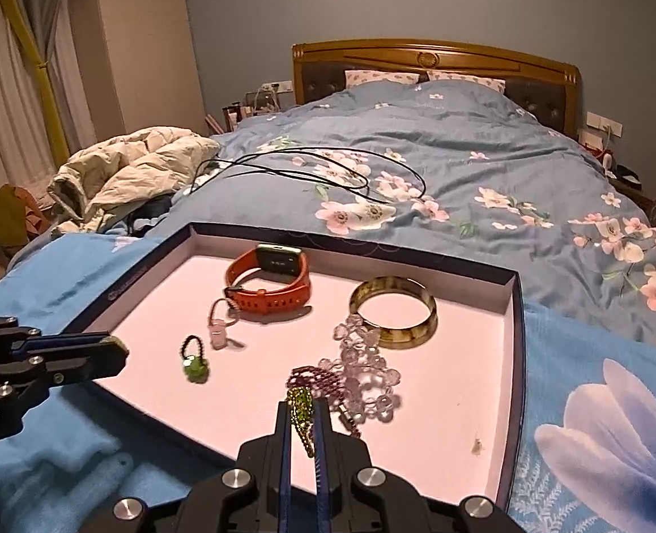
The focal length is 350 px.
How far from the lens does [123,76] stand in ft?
6.206

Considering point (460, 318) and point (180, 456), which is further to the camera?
point (460, 318)

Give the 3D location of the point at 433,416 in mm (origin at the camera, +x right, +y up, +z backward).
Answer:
(59, -80, -172)

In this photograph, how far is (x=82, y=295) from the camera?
0.294 metres

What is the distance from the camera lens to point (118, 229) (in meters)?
0.714

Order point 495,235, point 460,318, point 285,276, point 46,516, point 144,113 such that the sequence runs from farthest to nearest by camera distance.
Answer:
point 144,113 → point 495,235 → point 285,276 → point 460,318 → point 46,516

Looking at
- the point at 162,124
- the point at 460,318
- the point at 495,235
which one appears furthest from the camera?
the point at 162,124

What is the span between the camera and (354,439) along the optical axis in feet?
0.303

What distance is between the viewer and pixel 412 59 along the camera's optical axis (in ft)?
5.934

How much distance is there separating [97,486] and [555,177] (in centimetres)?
109.8

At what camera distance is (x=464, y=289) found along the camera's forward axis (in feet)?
0.802

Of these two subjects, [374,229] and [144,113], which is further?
[144,113]

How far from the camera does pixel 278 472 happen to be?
0.076 metres

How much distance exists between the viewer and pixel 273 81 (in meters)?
2.345

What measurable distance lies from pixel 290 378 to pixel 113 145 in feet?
3.036

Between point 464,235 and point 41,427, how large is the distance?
621 millimetres

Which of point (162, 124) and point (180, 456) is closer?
point (180, 456)

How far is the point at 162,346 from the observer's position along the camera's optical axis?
0.747ft

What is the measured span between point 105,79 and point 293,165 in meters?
2.212

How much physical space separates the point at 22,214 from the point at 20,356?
2057 millimetres

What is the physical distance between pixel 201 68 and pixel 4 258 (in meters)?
2.107

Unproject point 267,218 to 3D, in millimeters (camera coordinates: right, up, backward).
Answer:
(-92, 75, -528)

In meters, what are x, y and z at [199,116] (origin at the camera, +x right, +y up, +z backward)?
(-1.057, 1.328, -2.658)
